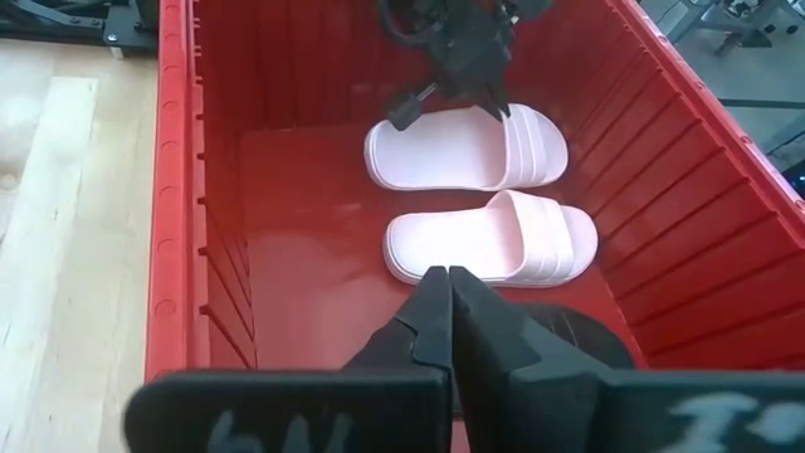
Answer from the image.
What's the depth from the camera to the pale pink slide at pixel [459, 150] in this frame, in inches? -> It's roughly 18.6 in from the lens.
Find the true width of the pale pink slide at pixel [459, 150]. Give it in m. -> Looks like 0.093 m.
